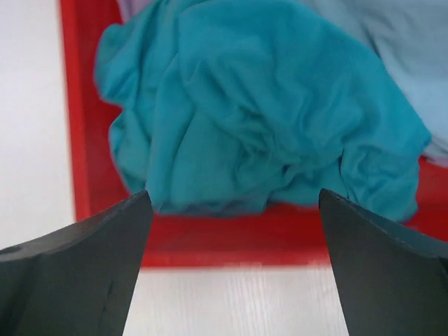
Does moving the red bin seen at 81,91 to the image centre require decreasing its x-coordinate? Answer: no
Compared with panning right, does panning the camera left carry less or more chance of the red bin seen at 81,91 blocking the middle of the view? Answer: more
